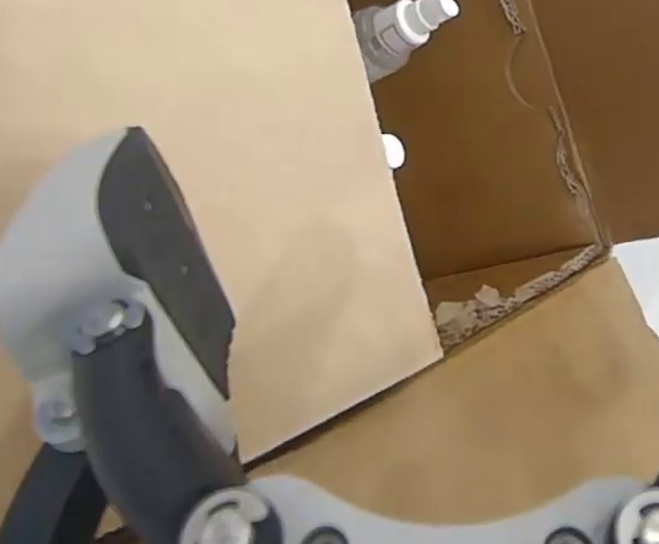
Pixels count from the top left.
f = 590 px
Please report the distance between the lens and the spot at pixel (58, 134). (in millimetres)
138 mm, roughly.
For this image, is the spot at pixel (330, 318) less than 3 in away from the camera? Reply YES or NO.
NO
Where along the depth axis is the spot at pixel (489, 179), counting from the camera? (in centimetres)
The depth is 36.3 cm.
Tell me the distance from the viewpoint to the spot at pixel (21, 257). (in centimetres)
About 9.4 cm.
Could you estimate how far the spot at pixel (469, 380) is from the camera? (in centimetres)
About 21.4 cm from the camera.
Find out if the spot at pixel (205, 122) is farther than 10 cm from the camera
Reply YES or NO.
YES
